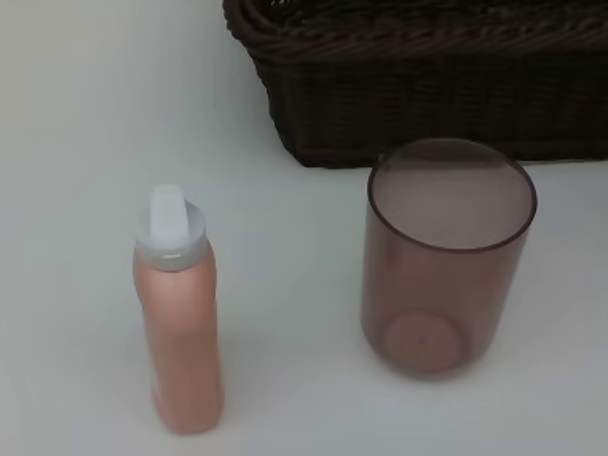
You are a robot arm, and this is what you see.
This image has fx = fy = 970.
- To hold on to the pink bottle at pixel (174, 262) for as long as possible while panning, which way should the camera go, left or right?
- Left
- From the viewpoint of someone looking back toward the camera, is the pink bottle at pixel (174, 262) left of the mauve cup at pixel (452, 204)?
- No
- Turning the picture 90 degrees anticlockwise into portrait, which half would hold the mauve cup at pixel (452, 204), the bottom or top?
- Top
